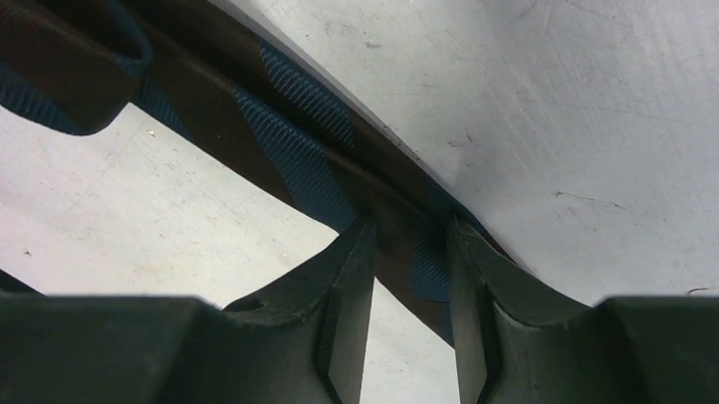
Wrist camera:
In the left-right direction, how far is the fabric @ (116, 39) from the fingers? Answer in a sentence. The left/right displacement of the fabric relative to the tool tip is 6.8cm to the left.
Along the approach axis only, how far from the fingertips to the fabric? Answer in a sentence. Ignoring sideways offset, the fabric is ahead of the fingertips along the approach axis by 0.6cm.
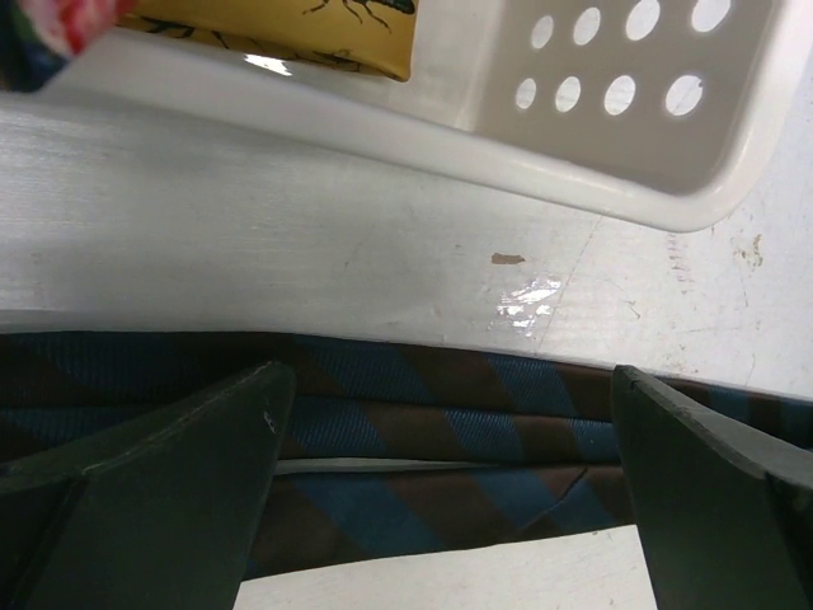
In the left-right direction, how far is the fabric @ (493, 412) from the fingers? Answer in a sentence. The left/right displacement of the fabric @ (493, 412) relative to the tool tip is 1.5cm to the right.
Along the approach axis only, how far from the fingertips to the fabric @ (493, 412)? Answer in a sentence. Ignoring sideways offset, the fabric @ (493, 412) is ahead of the fingertips along the approach axis by 1.3cm.
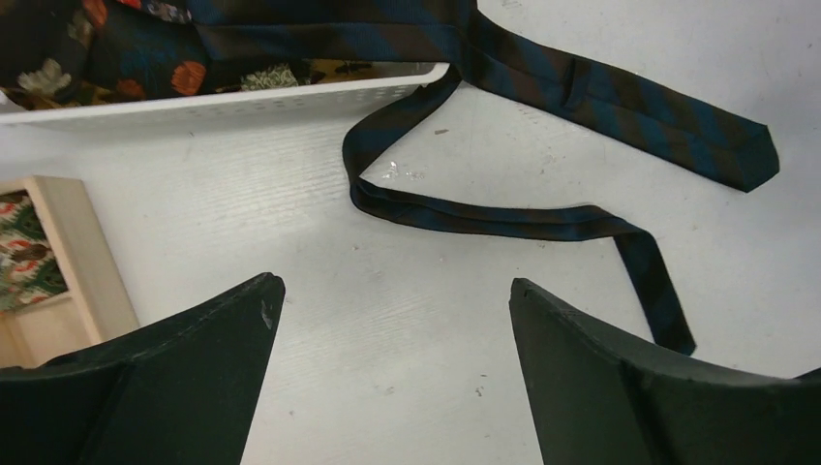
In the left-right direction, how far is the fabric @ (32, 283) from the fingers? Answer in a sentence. The left/right displacement of the fabric @ (32, 283) relative to the tool tip is 23.1cm to the left.
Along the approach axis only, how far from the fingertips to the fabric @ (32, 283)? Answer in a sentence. Ignoring sideways offset, the fabric @ (32, 283) is ahead of the fingertips along the approach axis by 5.8cm.
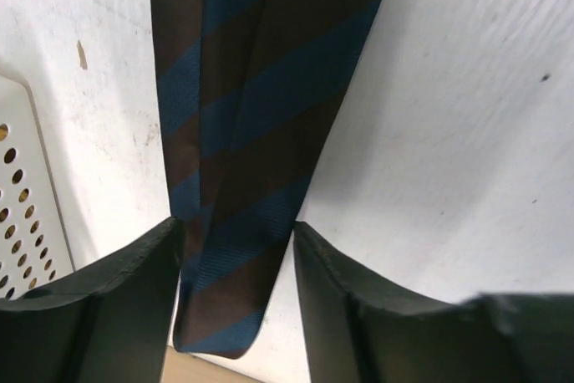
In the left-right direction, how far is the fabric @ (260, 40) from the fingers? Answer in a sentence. The left/right displacement of the fabric @ (260, 40) relative to the tool tip is 0.8cm to the right.
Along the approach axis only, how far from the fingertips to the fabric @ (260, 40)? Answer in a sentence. Ignoring sideways offset, the fabric @ (260, 40) is ahead of the fingertips along the approach axis by 2.7cm.
